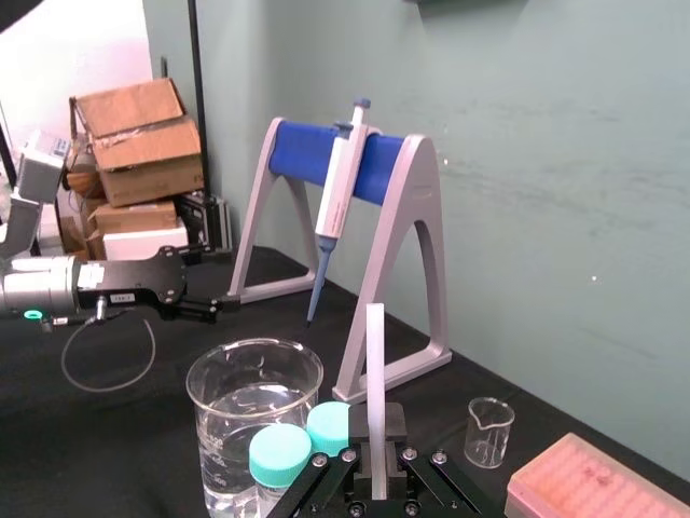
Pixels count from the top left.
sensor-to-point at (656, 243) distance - 576 millimeters
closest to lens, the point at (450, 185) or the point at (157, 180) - the point at (450, 185)
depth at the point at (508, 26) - 680 millimeters
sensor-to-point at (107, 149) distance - 1584 millimeters
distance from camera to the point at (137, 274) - 420 millimeters
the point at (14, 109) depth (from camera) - 2099 millimeters
